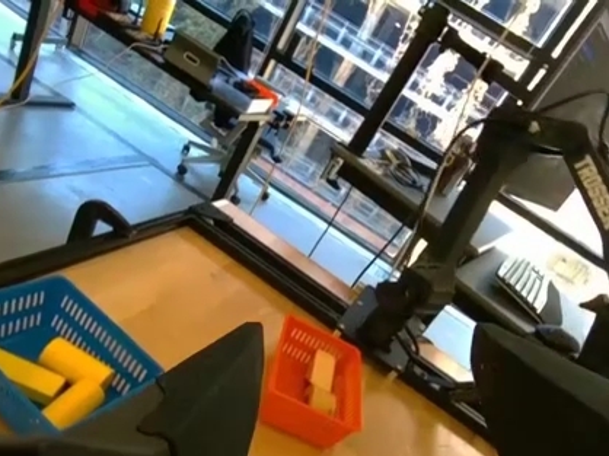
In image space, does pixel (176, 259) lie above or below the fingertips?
Above
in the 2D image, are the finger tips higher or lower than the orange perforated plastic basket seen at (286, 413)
Higher
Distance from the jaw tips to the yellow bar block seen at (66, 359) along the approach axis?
0.277 m
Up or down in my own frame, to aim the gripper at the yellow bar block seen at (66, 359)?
Down
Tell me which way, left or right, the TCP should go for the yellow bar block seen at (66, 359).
Left
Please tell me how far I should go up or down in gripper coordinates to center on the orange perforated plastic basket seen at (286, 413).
Down: 0.265 m
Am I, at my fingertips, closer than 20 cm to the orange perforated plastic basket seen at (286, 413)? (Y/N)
N
